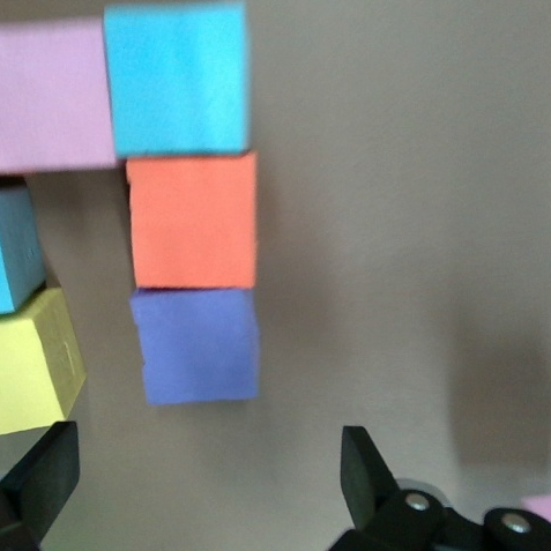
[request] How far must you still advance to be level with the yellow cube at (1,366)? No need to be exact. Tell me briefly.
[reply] Approx. 68 mm.
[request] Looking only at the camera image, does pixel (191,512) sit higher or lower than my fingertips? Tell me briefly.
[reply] Pixel (191,512) is lower in the camera image.
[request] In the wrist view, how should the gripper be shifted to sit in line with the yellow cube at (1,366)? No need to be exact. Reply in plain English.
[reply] 113 mm left and 10 mm up in the gripper's own frame.
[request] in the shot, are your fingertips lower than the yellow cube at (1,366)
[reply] Yes.
